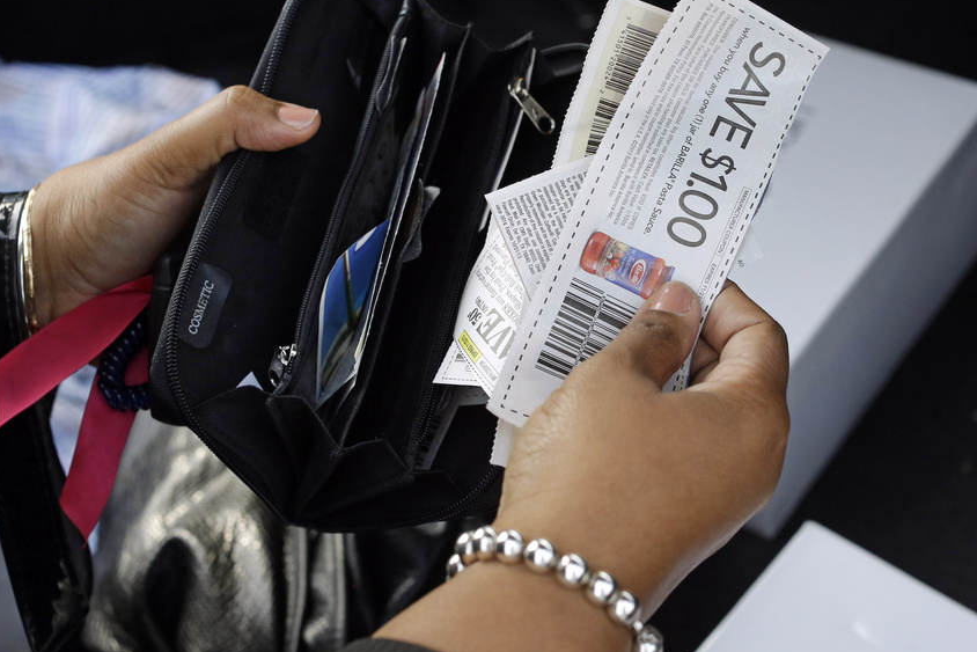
[INFO] nearest to cam (the point at x=575, y=489|the pink ribbon @ x=97, y=417): the point at x=575, y=489
[INFO] the point at x=656, y=534 depth (from camera): 11.9 in
[INFO] Euclidean distance the white paper slip @ x=665, y=183 to the pink ribbon @ x=97, y=417: 8.6 in
[INFO] the white paper slip @ x=665, y=183 observed depth: 13.5 in
[INFO] viewer distance to the point at x=519, y=331: 13.4 in
[INFO] the point at x=279, y=253 depth (from camera): 15.3 in
